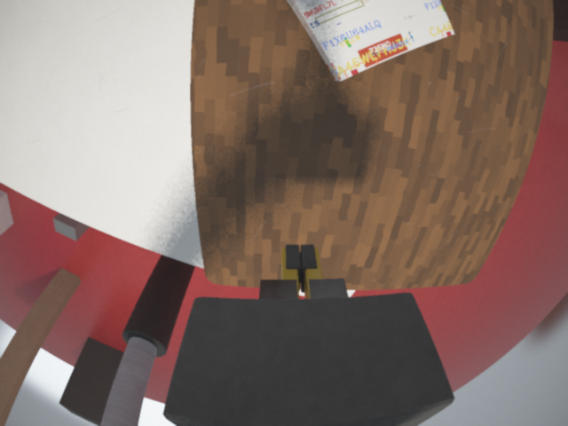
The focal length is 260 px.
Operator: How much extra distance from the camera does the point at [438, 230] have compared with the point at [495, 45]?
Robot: Approx. 11.5 centimeters.
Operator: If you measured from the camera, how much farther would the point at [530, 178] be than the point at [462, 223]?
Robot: Approx. 80.6 centimeters.
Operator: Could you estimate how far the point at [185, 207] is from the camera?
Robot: Approx. 25.7 centimeters.
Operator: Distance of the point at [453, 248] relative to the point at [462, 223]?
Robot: Approx. 4.0 centimeters.
